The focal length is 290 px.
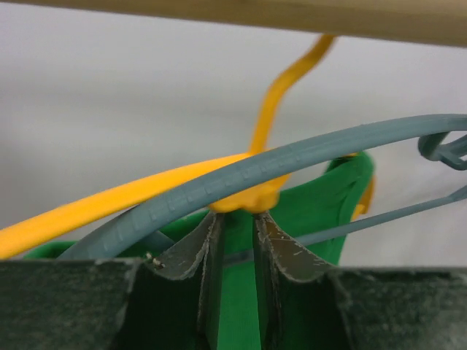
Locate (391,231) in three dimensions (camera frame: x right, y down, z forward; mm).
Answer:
(167, 61, 308)

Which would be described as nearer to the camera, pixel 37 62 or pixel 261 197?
pixel 261 197

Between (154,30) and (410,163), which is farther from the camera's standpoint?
(410,163)

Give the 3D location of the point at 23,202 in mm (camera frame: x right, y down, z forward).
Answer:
(-206, 26, 271)

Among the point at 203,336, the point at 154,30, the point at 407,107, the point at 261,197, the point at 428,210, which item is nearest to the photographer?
the point at 203,336

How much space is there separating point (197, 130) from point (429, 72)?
0.222 m

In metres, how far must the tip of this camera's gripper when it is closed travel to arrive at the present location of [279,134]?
0.144

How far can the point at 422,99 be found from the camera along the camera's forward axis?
270 mm

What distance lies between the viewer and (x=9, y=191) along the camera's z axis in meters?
0.267

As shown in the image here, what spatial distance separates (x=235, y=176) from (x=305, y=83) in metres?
0.197

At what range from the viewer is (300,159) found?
0.315 ft

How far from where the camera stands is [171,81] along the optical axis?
0.248 metres

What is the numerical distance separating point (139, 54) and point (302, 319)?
25.0 centimetres

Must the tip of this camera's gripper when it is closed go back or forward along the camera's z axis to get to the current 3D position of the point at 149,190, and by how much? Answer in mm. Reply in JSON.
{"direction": "back", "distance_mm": 52}

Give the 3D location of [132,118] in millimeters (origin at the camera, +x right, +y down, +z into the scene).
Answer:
(-94, -51, 254)

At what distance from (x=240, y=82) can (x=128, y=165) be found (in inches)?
5.04

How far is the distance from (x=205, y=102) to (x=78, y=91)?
110 mm

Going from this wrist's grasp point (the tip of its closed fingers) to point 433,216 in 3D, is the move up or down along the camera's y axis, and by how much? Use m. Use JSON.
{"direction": "down", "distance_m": 0.025}

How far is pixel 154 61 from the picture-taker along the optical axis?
0.243 metres

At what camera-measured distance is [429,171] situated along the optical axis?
0.295 m

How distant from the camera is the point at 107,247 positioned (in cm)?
9.2

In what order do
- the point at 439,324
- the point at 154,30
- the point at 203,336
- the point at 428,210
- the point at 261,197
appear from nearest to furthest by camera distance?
the point at 439,324 → the point at 203,336 → the point at 261,197 → the point at 154,30 → the point at 428,210

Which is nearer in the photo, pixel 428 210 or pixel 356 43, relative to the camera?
pixel 356 43

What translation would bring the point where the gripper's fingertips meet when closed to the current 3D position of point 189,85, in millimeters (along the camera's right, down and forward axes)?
(-43, -98, 101)

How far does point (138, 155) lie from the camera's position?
10.39 inches

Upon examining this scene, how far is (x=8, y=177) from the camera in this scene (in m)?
0.262

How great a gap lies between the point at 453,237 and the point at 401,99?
0.172 meters
